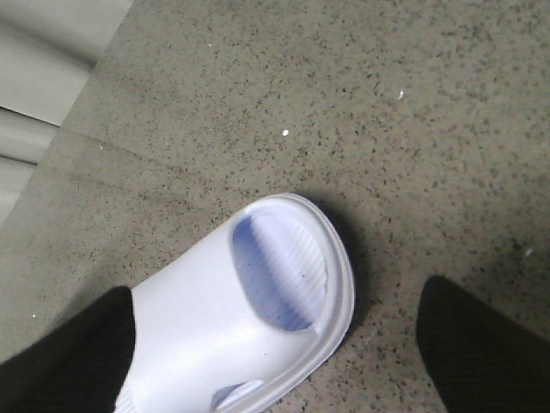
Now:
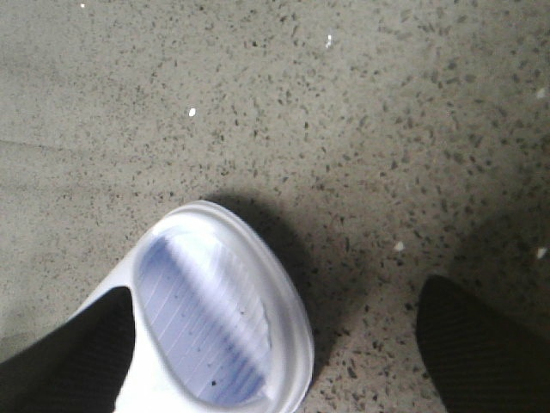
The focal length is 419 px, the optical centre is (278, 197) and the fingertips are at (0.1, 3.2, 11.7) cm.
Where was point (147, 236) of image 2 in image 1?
[240, 212]
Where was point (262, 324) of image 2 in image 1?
[320, 280]
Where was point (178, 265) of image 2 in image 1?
[257, 239]
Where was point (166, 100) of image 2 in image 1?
[266, 122]
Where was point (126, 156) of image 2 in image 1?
[224, 159]
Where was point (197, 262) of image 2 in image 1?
[273, 238]
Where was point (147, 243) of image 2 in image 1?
[240, 217]
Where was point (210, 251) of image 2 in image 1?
[287, 229]
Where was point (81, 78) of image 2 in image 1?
[197, 98]
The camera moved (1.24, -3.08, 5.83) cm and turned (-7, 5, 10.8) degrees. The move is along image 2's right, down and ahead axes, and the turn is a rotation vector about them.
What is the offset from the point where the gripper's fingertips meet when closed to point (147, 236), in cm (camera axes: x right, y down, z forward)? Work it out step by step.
In image 1: (240, 212)
Lens distortion: small
Corrected for the turn = (240, 212) rotated by (7, -5, -10.8) degrees = (201, 171)
Disparity in y = 171 - 236 = -65 px
Pixels from centre = 171 - 197 = -26 px
Depth = (focal length × move down - pixels from centre × move ahead) / disparity = (419 × (-3.08) - (-26) × 5.83) / (-65) = (-1290.52 - (-151.58)) / (-65) = -1138.94 / (-65) = 17.5 cm
Right of the camera = (x - centre x) × depth / focal length = (147 - 278) × 17.5 / 419 = -5.5 cm
Down from the camera = (y - centre y) × depth / focal length = (236 - 197) × 17.5 / 419 = 1.6 cm
Offset = (right, down, depth) - fingertips = (-5.5, 1.6, 17.5) - (0.1, 3.2, 11.7) = (-5.6, -1.6, 5.8) cm
Is that point where the fingertips would close? no
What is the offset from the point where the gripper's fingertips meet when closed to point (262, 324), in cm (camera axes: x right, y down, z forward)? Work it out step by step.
In image 1: (320, 280)
Lens distortion: small
Corrected for the turn = (320, 280) rotated by (7, -5, -10.8) degrees = (293, 222)
Disparity in y = 222 - 324 = -102 px
Pixels from centre = 222 - 197 = 25 px
Depth = (focal length × move down - pixels from centre × move ahead) / disparity = (419 × (-3.08) - 25 × 5.83) / (-102) = (-1290.52 - 145.75) / (-102) = -1436.27 / (-102) = 14.1 cm
Right of the camera = (x - centre x) × depth / focal length = (262 - 278) × 14.1 / 419 = -0.5 cm
Down from the camera = (y - centre y) × depth / focal length = (324 - 197) × 14.1 / 419 = 4.3 cm
Offset = (right, down, depth) - fingertips = (-0.5, 4.3, 14.1) - (0.1, 3.2, 11.7) = (-0.6, 1.1, 2.4) cm
Is that point where the fingertips would close? no
